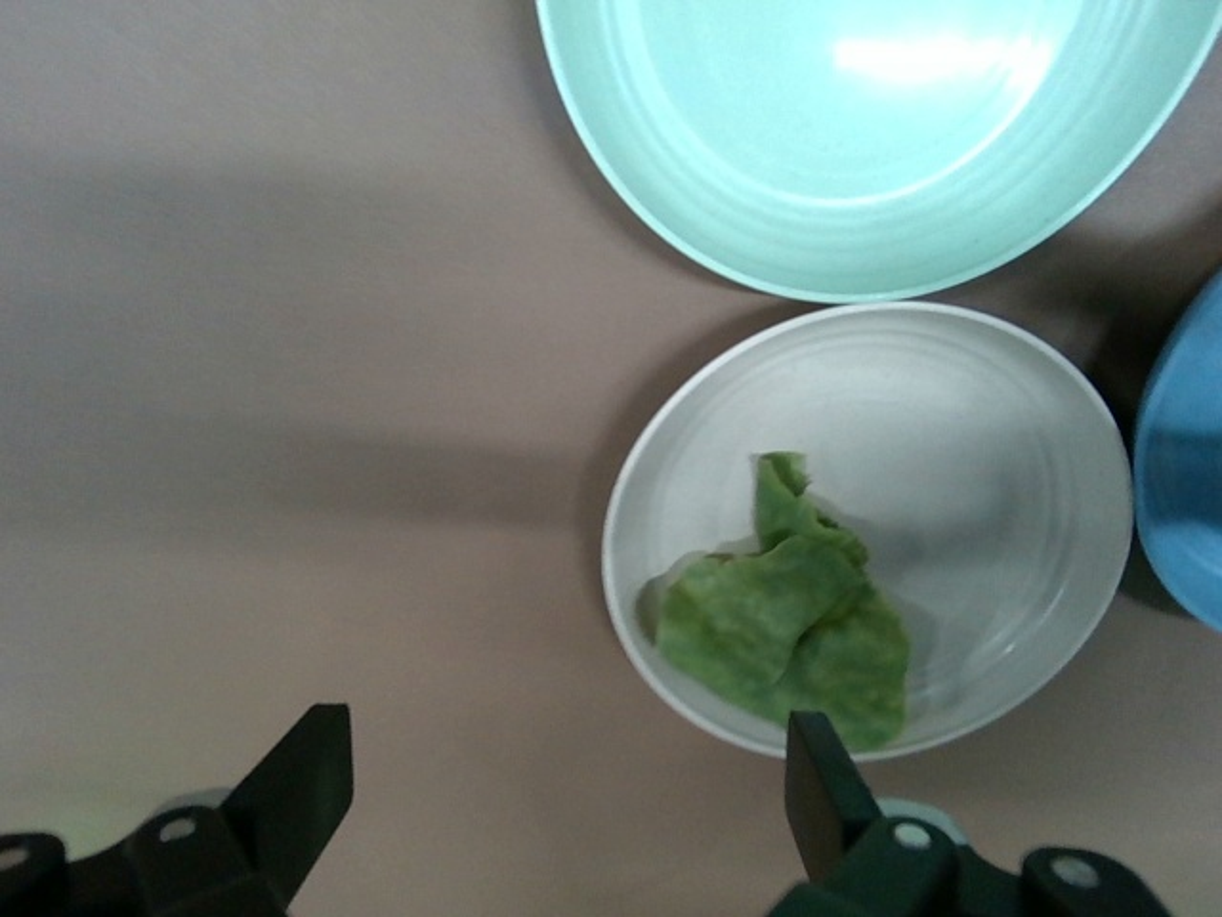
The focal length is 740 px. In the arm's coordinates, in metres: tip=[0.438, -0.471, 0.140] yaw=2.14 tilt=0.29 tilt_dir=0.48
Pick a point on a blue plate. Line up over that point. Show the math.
Blue plate: at (1177, 444)
Spot straight below the gripper: (599, 490)
Error right in the picture ≈ 0.218 m
Error up in the picture ≈ 0.020 m
Picture right, in the arm's axes = (cos(yaw), sin(yaw)) = (cos(2.14), sin(2.14)) = (-0.539, 0.842)
Picture up, in the arm's axes = (-sin(yaw), cos(yaw)) = (-0.842, -0.539)
Move = error right * picture right + error up * picture up = 0.218 * (-0.539, 0.842) + 0.020 * (-0.842, -0.539) = (-0.134, 0.173) m
New position = tip + move = (0.438, -0.471) + (-0.134, 0.173) = (0.304, -0.298) m
Distance to move = sqrt((-0.134)^2 + 0.173^2) = 0.219 m
Lined up before moving (within 0.02 m)? 0.219 >= 0.02, so no
